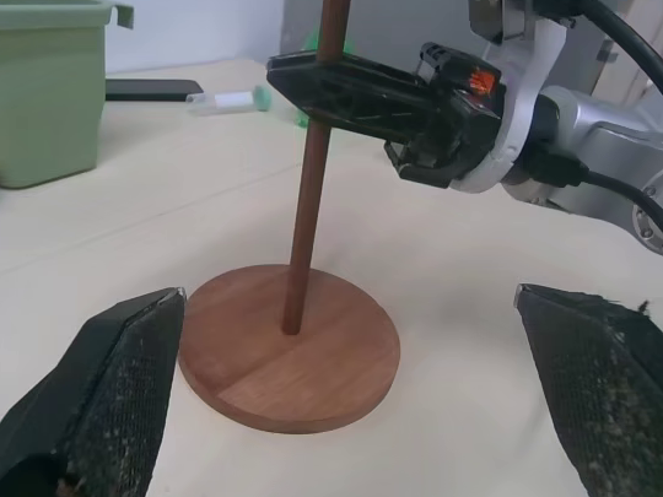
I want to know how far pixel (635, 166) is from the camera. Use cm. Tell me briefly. Looks like 24.0 cm.
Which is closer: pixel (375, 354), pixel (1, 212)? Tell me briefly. Pretty sure it's pixel (375, 354).
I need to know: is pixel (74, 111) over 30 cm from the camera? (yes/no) Yes.
